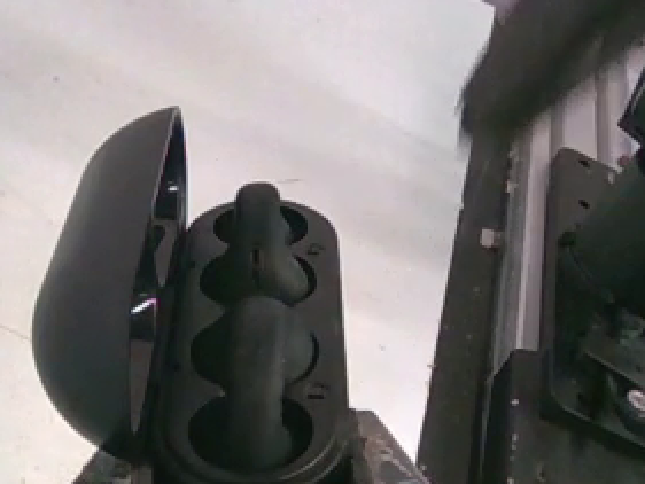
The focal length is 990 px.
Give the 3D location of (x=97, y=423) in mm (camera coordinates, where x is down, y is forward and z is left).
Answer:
(20, 108, 25)

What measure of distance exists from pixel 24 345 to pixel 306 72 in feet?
0.818

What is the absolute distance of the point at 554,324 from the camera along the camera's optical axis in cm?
41.6

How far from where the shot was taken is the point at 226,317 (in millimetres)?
131

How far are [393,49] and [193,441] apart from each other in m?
0.475

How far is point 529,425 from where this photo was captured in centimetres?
37.7

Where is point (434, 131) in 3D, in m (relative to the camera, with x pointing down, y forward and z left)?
(-0.056, 0.521, -0.057)

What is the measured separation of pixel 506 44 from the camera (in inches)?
4.70

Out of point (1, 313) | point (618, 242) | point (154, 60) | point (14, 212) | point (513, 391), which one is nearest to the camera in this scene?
point (1, 313)

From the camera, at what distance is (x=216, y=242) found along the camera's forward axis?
0.146 m

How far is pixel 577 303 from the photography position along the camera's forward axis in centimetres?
43.2

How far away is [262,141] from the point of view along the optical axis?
45.2 cm

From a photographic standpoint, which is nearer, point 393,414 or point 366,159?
point 393,414

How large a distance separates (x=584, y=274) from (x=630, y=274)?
22 millimetres

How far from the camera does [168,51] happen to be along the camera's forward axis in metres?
0.476

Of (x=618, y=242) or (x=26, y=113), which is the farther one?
(x=618, y=242)

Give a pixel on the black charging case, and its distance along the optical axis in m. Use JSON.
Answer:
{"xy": [251, 354], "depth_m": 0.124}
